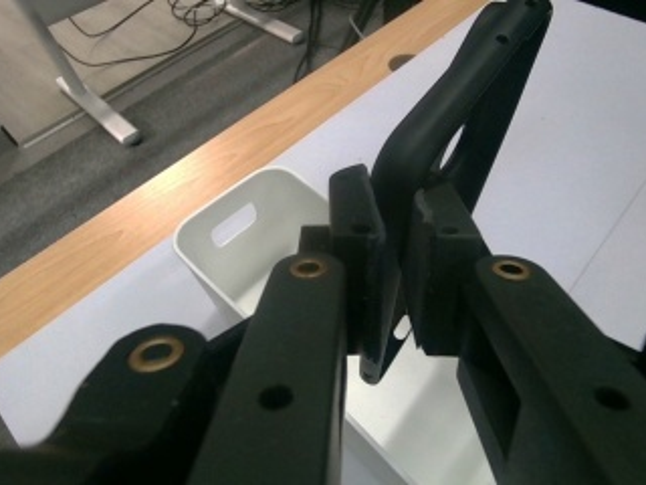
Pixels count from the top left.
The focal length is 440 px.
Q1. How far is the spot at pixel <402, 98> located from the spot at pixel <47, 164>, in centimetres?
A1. 139.2

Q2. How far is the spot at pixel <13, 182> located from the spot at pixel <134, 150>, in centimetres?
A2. 37.2

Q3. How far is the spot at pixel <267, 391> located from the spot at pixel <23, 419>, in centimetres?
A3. 35.3

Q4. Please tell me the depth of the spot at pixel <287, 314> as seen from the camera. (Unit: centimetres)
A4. 7.1

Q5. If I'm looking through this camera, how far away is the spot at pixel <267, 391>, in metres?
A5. 0.057

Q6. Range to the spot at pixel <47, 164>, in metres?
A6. 1.483

